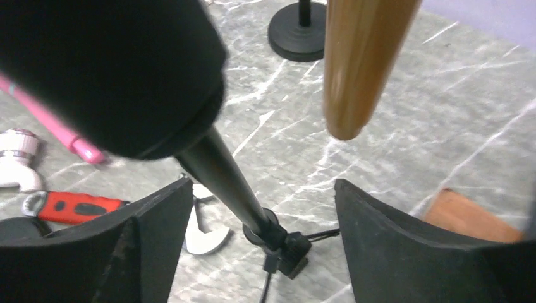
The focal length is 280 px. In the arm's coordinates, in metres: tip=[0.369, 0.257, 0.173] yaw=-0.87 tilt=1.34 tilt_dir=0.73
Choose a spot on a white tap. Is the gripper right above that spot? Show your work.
White tap: at (19, 140)
Spot straight below the gripper: (284, 235)
Error right in the image ≈ -0.327 m
Error up in the image ≈ 0.112 m
Image right, in the arm's axes = (cos(yaw), sin(yaw)) = (cos(-0.87), sin(-0.87)) = (0.645, -0.764)
Image up, in the arm's axes = (-sin(yaw), cos(yaw)) = (0.764, 0.645)
Move = error right × image right + error up × image up = -0.327 × (0.645, -0.764) + 0.112 × (0.764, 0.645) = (-0.125, 0.322) m
New position = tip + move = (0.369, 0.257) + (-0.125, 0.322) = (0.244, 0.579) m
Distance to move = √((-0.125)² + 0.322²) = 0.345 m
Lined up (within 0.02 m)? 0.345 ≥ 0.02, so no
